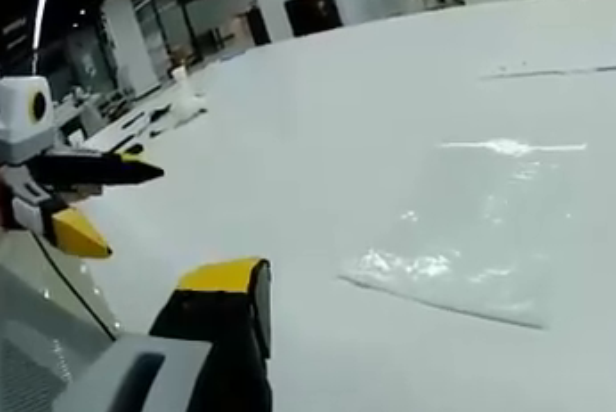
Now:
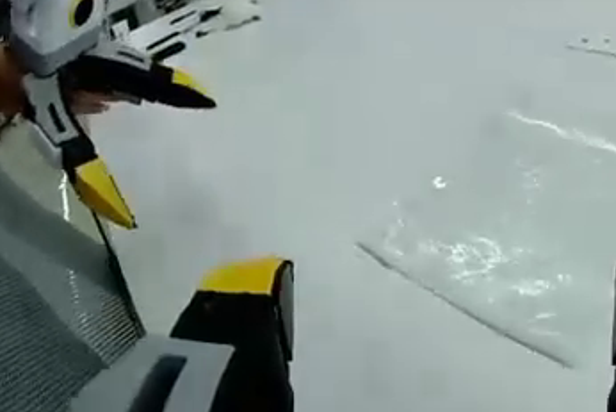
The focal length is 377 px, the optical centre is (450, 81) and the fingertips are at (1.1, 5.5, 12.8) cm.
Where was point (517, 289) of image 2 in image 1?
[486, 278]
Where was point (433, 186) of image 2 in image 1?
[399, 220]
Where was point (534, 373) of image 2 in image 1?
[512, 344]
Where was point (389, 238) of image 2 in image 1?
[366, 266]
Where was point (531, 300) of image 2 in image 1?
[500, 283]
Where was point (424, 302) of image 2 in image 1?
[404, 308]
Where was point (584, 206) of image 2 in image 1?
[532, 203]
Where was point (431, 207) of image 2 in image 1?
[397, 234]
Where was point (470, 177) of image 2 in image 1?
[426, 204]
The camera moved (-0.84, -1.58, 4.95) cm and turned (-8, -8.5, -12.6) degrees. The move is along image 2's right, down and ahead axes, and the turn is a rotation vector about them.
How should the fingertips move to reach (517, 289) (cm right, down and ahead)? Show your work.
Same point in image 1: (486, 278)
Lens distortion: large, but it mostly cancels out here
Corrected for the turn = (486, 278) rotated by (8, 8.5, 12.6) degrees = (502, 227)
Parallax in y = 227 - 289 = -62 px
Pixels from centre = 227 - 81 = 146 px
Depth = (focal length * move down - pixels from centre * move ahead) / parallax = (377 * (-1.58) - 146 * 4.95) / (-62) = (-595.66 - 722.7) / (-62) = -1318.36 / (-62) = 21.3 cm
Right of the camera ≈ 4.3 cm
Down from the camera ≈ 13.4 cm
From the fingertips = (right, down, depth) - fingertips = (4.3, 13.4, 21.3) - (1.1, 5.5, 12.8) = (3.2, 7.9, 8.5) cm
Between the fingers? no
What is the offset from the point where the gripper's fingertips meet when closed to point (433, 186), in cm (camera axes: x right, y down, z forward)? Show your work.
Same point in image 1: (399, 220)
Lens distortion: too large to triangulate
Depth by eye ≈ 29.9 cm
Right of the camera ≈ -1.4 cm
Down from the camera ≈ 8.6 cm
From the fingertips = (right, down, depth) - fingertips = (-1.4, 8.6, 29.9) - (1.1, 5.5, 12.8) = (-2.5, 3.1, 17.1) cm
Between the fingers? no
